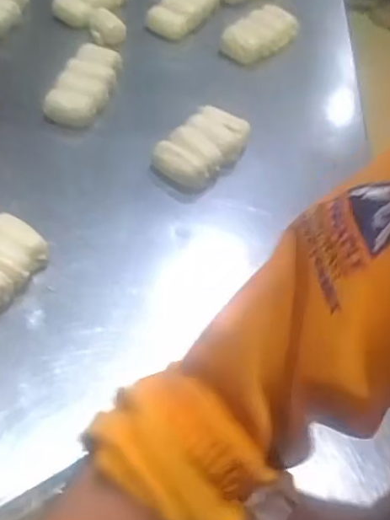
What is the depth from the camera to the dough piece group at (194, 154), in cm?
75.4
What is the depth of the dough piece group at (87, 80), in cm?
83.9
